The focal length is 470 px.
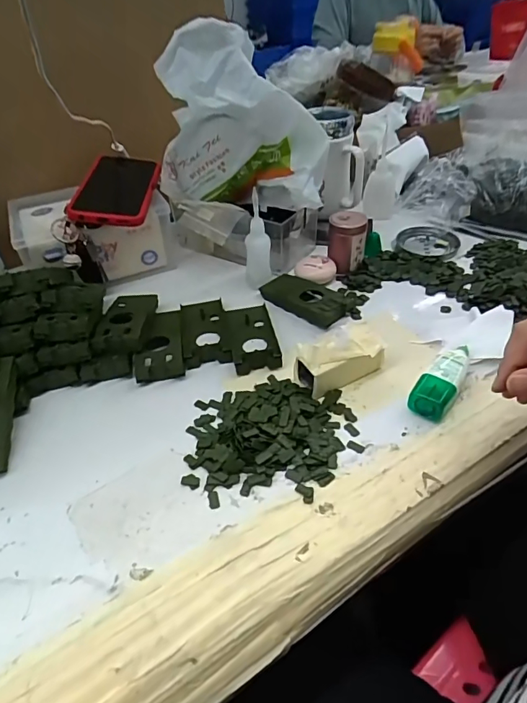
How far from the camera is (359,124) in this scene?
2.542ft

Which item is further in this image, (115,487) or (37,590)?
(115,487)

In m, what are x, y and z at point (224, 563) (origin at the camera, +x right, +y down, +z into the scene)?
(-0.026, 0.139, 0.305)

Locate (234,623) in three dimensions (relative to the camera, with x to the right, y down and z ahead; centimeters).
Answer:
(-1.7, 16.3, 27.9)

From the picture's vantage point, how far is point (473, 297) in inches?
20.46

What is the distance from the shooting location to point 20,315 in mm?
436

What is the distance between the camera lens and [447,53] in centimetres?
147.5

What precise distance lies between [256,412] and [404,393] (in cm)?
13.6

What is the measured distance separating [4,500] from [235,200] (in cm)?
44.4

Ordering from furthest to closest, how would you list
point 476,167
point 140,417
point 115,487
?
point 476,167
point 140,417
point 115,487

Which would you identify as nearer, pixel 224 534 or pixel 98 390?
pixel 224 534

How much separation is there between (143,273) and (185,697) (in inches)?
17.73

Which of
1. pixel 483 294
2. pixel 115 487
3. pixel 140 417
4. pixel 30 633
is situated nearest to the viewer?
pixel 30 633

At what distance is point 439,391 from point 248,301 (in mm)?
243

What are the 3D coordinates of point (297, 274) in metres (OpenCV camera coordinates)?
(0.042, -0.094, 0.566)

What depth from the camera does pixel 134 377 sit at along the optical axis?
0.440 metres

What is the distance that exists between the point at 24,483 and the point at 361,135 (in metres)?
0.692

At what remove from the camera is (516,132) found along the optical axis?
2.091ft

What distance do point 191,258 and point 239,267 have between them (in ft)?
0.266

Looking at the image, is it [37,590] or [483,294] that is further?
[483,294]

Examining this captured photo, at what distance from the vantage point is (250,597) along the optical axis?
289 mm

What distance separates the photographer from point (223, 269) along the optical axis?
61.0cm

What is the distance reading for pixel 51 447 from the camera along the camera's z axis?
396mm
